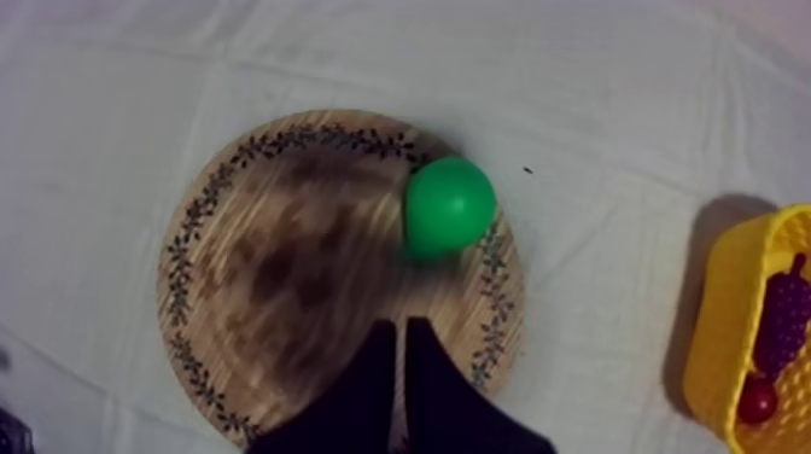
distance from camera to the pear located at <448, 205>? about 12.3 in
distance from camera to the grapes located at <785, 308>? about 13.5 in
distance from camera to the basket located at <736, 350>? about 11.2 in
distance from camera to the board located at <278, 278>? about 14.6 in
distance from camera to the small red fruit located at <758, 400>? about 13.5 in
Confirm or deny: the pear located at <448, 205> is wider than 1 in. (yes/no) yes
